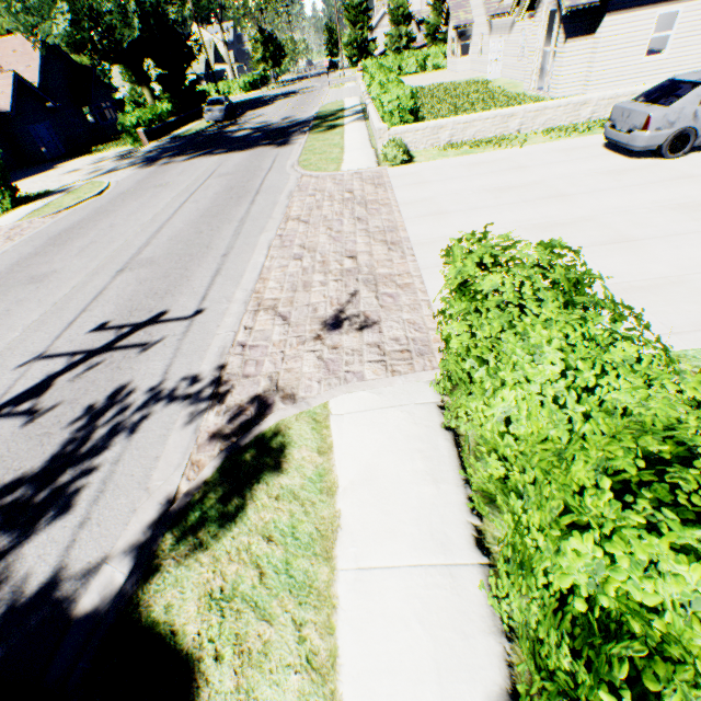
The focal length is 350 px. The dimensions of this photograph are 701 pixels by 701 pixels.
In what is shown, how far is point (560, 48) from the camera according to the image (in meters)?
16.1

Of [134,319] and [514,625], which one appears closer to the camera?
[514,625]

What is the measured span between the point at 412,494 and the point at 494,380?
1592 millimetres

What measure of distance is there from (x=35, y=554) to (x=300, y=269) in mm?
5648

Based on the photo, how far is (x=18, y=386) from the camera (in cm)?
568

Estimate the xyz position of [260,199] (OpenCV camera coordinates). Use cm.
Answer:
(-294, -489, 1139)

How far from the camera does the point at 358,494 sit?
11.2 ft

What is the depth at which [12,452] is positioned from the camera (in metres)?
4.59

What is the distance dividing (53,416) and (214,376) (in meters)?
2.32

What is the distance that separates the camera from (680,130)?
27.9 feet

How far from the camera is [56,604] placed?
3135 mm

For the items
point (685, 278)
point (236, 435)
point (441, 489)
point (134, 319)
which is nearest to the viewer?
point (441, 489)

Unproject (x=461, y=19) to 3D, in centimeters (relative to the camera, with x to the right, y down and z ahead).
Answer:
(938, -2795, 2956)

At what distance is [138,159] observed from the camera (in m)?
20.8

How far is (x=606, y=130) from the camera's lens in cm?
978

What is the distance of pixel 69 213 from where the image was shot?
13.7 m

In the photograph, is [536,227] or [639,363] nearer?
[639,363]

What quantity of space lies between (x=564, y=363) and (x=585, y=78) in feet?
70.0

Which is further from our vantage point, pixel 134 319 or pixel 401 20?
pixel 401 20

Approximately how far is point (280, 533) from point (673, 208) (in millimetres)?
9196

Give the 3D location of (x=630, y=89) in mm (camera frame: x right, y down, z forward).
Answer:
(9762, -9113, 12227)

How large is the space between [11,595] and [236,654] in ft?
7.78

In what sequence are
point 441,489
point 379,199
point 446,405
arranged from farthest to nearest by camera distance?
point 379,199, point 446,405, point 441,489
